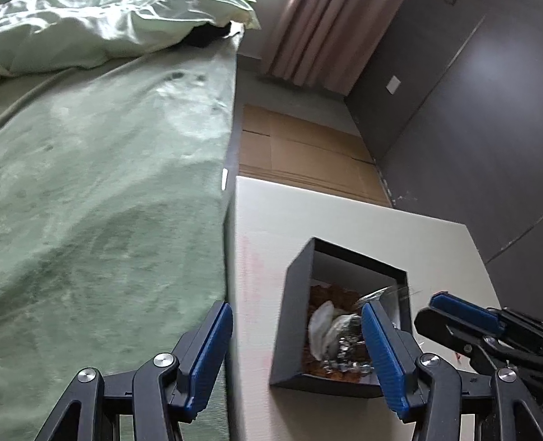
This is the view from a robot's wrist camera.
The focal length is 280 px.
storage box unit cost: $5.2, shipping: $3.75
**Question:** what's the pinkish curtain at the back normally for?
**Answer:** It's used to cover a window and block light or give privacy.

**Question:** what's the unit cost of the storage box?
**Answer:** $5.2

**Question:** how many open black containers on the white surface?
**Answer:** just one

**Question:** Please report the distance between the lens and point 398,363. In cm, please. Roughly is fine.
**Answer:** 7

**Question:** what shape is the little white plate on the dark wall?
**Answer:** rectangular

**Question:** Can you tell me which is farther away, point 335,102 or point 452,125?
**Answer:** point 335,102

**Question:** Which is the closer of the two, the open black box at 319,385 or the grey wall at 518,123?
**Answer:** open black box

